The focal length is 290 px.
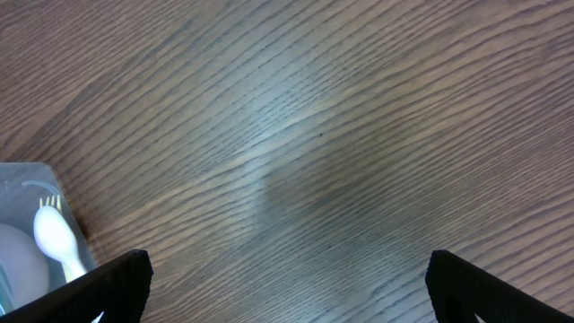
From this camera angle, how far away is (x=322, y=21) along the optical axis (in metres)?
0.24

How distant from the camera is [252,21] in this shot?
0.25 meters

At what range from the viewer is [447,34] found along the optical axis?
0.24m

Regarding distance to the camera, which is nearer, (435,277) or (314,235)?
(435,277)

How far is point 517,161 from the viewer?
24.0 centimetres

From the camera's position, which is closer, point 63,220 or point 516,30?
point 516,30

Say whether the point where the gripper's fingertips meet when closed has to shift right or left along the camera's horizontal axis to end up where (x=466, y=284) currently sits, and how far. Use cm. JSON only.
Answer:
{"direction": "right", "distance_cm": 4.7}

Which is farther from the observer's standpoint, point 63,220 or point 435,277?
point 63,220

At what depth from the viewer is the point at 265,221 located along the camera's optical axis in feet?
0.85

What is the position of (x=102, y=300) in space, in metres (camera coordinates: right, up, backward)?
(-0.045, -0.035, -0.072)

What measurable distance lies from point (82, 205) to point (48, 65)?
13.1 cm

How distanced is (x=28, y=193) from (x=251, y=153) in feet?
0.70

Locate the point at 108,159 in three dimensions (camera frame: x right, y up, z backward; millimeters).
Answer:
(-161, 1, -265)

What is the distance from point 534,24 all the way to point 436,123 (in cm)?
10.8

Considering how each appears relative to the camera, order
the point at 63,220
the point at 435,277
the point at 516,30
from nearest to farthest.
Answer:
the point at 435,277 < the point at 516,30 < the point at 63,220

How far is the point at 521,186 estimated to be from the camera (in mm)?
241

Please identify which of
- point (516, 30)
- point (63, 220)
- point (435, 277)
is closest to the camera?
point (435, 277)

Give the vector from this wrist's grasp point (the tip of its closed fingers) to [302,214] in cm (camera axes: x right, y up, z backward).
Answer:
(1.6, -1.3, -16.0)

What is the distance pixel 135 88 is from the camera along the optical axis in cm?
25.8

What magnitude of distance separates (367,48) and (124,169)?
0.24m

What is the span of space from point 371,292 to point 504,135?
0.571 feet

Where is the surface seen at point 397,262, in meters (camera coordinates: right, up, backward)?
(0.099, -0.089, -0.253)

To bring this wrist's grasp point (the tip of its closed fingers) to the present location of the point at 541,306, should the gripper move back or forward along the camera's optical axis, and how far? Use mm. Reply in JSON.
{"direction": "back", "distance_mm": 36}

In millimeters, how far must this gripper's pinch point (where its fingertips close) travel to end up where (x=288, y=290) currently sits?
185

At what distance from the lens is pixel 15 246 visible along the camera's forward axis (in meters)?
0.26

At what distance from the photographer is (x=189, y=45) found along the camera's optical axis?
0.827 feet

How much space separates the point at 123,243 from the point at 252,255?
0.400 feet
